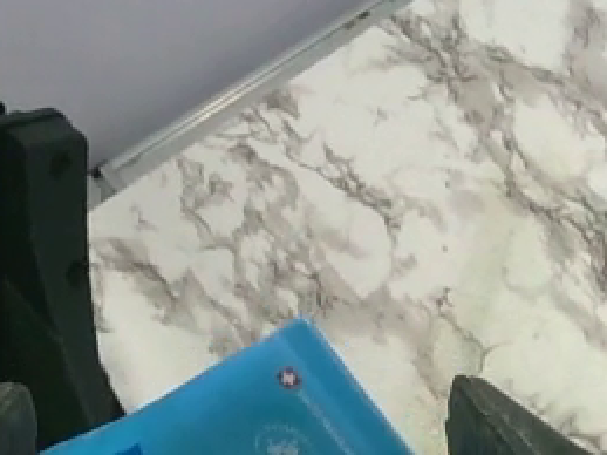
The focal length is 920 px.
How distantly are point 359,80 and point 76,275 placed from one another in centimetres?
50.3

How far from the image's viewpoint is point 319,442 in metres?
0.168

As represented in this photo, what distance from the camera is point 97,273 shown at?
69.3 centimetres

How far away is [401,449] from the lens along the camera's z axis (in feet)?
0.546

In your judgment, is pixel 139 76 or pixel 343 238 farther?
pixel 139 76

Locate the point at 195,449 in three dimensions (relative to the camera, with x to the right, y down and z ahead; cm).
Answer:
(-2.2, 4.5, 18.3)

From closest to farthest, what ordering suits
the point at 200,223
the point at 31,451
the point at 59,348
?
1. the point at 31,451
2. the point at 59,348
3. the point at 200,223

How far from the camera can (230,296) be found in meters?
0.646

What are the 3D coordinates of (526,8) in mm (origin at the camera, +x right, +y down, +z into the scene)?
(175, -172, 736)

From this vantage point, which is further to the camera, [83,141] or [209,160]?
[209,160]

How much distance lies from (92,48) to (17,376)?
19.30 inches

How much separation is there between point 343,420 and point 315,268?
478 mm

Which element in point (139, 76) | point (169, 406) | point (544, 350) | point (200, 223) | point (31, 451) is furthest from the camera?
point (139, 76)

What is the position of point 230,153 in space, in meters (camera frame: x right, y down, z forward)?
(-0.058, -0.058, 0.729)

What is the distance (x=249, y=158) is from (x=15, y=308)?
0.458 meters

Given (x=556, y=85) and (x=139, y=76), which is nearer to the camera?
(x=556, y=85)

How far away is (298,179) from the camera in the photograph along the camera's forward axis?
0.694 meters

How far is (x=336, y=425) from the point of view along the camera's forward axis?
0.540 ft

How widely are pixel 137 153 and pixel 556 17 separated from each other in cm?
35.3

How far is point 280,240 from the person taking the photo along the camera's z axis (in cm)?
66.3

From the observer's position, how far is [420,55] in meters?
0.737

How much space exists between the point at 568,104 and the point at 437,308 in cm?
18.8

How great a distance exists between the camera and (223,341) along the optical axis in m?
0.625
